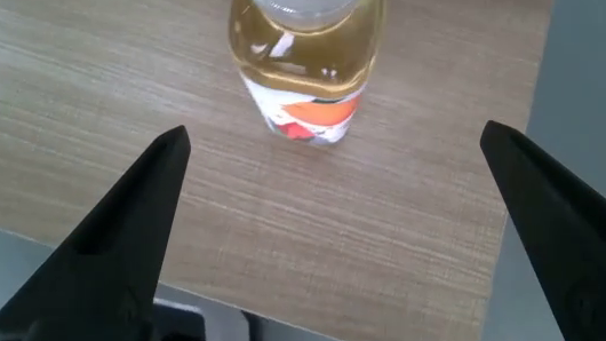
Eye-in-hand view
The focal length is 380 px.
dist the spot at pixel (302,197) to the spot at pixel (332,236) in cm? approximately 3.6 centimetres
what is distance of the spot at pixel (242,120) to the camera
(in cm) approximately 28.9 centimetres
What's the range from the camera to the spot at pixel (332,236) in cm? approximately 28.0 centimetres
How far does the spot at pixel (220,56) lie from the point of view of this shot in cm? approximately 29.6 centimetres
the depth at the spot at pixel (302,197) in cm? approximately 28.3 centimetres
